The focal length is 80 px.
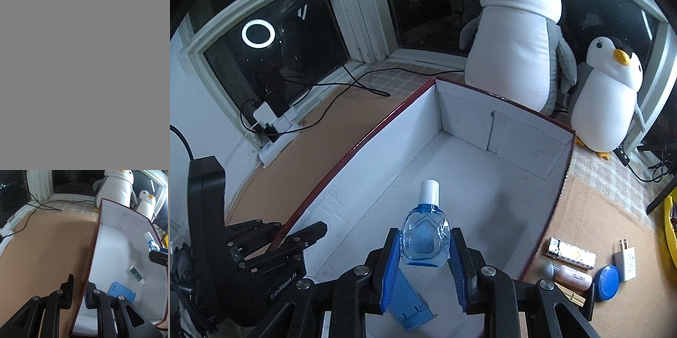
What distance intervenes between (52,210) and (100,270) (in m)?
0.322

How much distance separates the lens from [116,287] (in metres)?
0.165

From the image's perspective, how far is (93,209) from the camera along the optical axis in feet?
1.102

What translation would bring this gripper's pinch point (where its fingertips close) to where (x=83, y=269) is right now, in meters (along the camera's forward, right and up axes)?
(0.055, 0.009, 0.001)

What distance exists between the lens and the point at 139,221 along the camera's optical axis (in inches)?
8.58

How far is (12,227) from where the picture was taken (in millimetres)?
233

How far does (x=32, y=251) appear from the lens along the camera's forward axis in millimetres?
191

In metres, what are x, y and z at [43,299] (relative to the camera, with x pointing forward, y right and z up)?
(0.064, -0.041, -0.048)

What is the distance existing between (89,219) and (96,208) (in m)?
0.107

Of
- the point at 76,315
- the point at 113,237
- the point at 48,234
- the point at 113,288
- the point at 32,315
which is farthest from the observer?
the point at 113,237

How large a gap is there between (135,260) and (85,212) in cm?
27.6

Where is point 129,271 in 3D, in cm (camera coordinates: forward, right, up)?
(19.5, 13.1, -4.7)

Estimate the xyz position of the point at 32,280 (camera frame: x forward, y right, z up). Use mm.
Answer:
(152, -123, -64)

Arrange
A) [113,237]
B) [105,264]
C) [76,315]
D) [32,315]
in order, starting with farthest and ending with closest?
[113,237]
[105,264]
[76,315]
[32,315]

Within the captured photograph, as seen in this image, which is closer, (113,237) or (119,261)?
(119,261)

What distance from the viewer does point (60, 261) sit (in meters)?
0.188

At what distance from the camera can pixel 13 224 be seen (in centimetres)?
23.6

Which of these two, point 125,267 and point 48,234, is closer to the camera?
point 125,267

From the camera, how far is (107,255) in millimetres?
210

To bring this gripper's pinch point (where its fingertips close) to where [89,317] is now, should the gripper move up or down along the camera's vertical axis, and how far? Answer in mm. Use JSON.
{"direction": "down", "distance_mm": 95}

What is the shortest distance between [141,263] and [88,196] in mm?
436

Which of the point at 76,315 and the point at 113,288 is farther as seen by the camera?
the point at 113,288

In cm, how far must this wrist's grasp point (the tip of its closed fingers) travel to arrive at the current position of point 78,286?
4.7

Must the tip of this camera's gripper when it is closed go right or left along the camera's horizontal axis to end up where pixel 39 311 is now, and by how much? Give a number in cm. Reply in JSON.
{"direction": "left", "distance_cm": 3.1}

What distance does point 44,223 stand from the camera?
0.253 metres

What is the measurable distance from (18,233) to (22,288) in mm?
211

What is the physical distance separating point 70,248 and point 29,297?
0.548 ft
